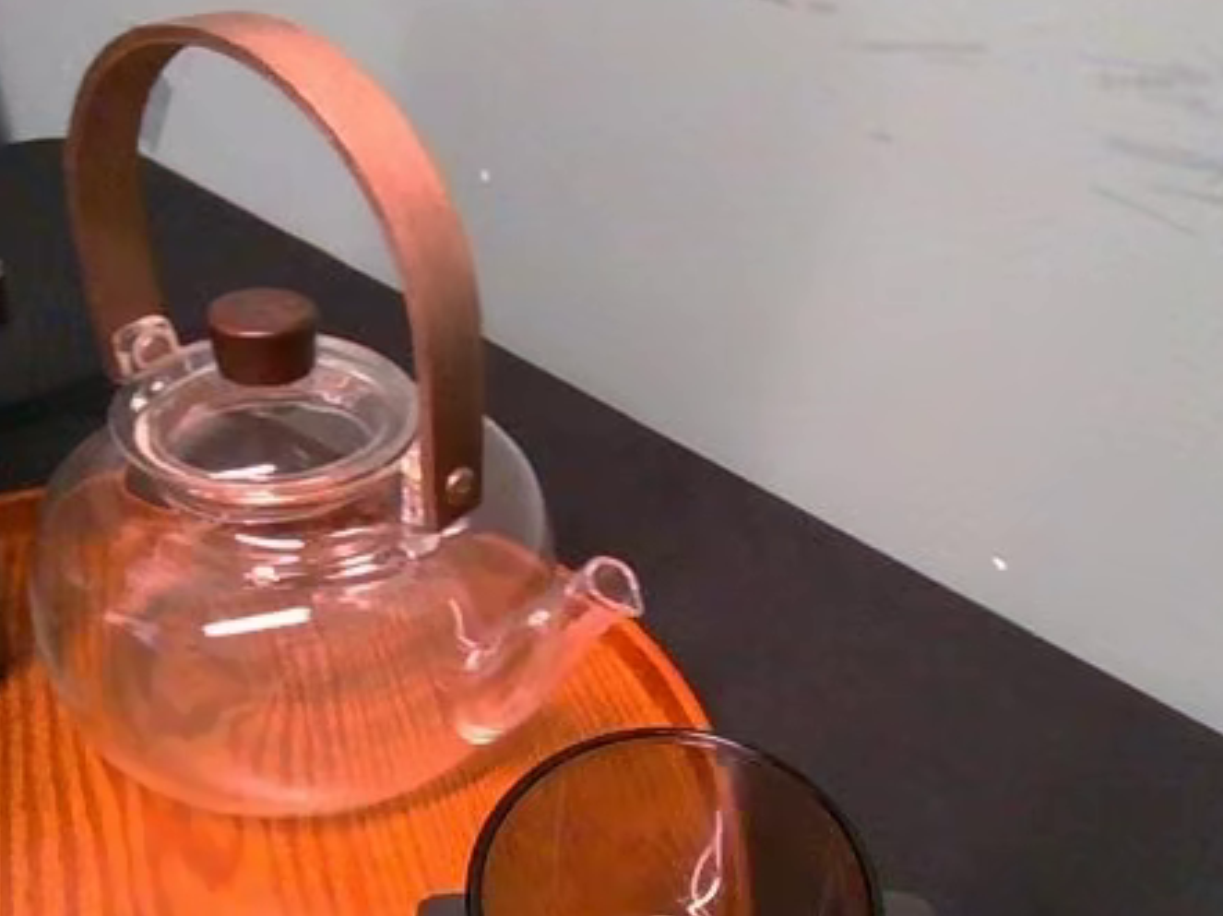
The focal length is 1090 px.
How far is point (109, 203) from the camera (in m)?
0.281
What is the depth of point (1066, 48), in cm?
31.5
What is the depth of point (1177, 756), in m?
0.346
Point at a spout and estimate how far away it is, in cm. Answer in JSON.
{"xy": [532, 651], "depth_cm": 27.3}
